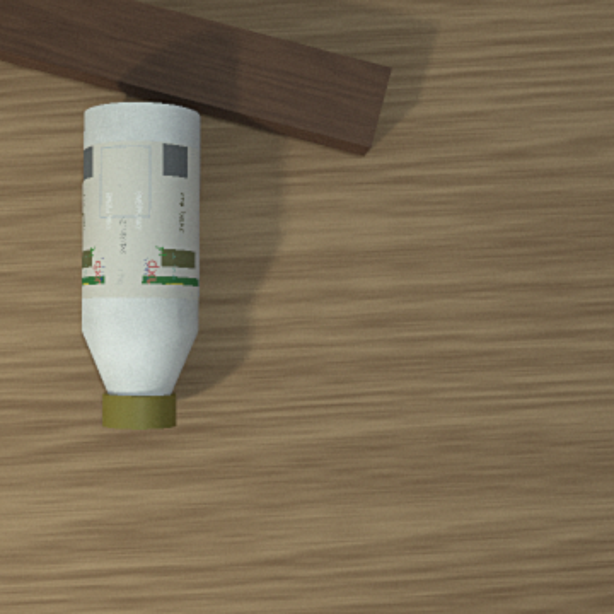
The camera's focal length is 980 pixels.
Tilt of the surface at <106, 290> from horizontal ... 30°
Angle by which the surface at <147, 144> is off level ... 10°
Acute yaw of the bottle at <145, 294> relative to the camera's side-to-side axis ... 90°
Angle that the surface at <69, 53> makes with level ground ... 0°
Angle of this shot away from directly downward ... 5°
